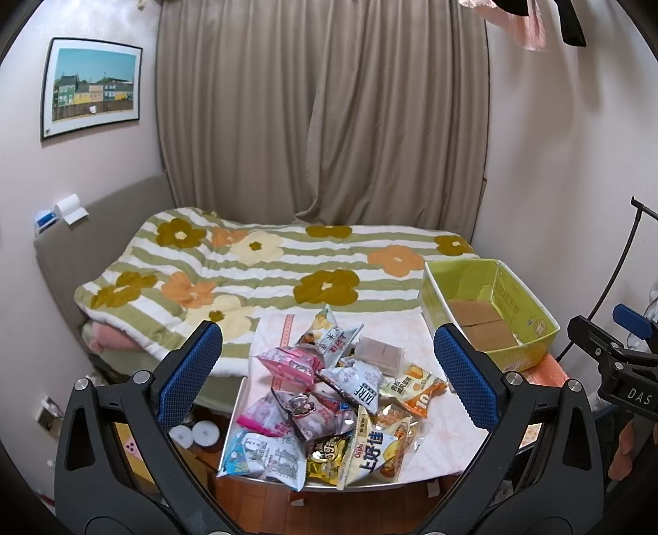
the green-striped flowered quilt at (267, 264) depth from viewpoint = 1.2 meters
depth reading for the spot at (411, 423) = 0.3 meters
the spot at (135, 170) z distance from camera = 1.1 meters
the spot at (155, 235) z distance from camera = 1.1 meters
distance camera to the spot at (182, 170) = 1.5 meters
